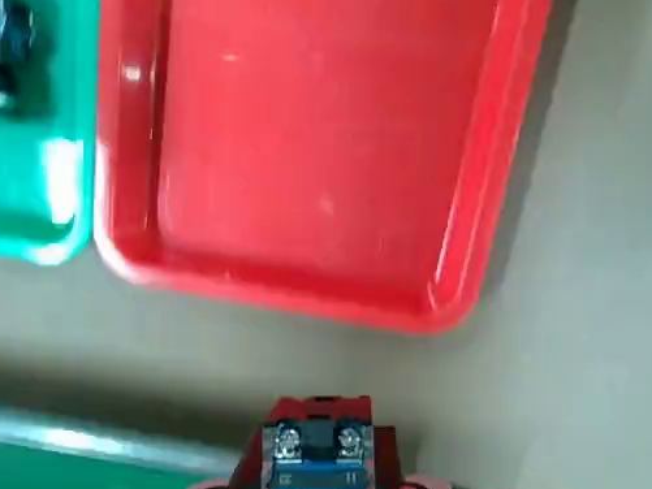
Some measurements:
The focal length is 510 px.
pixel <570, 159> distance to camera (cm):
33.4
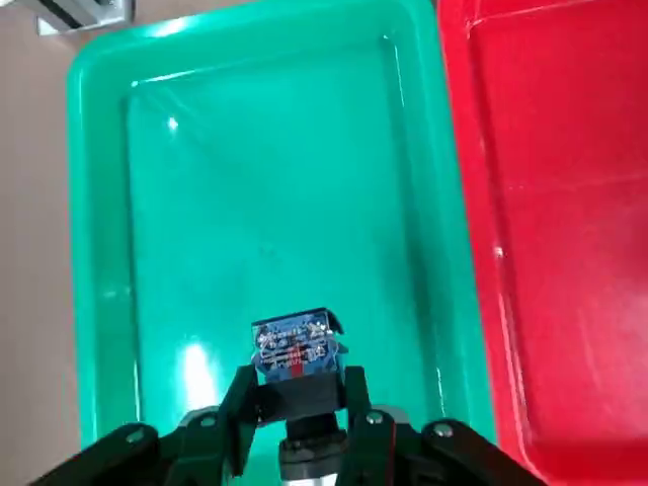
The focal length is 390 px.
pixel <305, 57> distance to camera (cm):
28.7
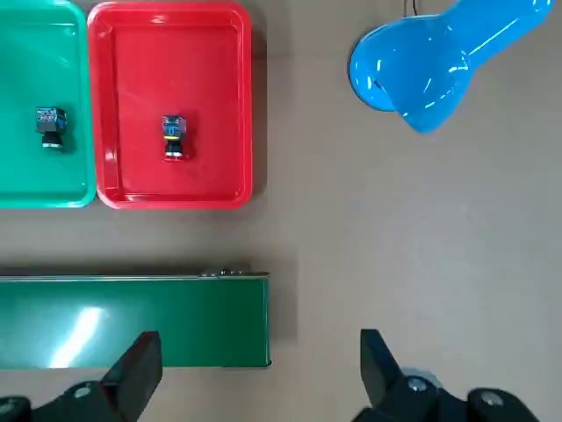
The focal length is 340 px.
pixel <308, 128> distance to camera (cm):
58.8
